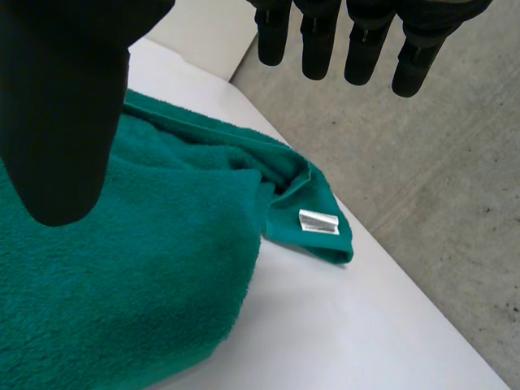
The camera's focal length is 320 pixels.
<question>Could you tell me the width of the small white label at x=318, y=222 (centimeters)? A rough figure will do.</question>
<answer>Approximately 2 cm.</answer>
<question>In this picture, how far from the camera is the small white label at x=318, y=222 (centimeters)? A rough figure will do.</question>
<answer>Approximately 36 cm.</answer>
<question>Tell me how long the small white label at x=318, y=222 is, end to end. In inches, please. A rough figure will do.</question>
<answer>Approximately 2 in.</answer>
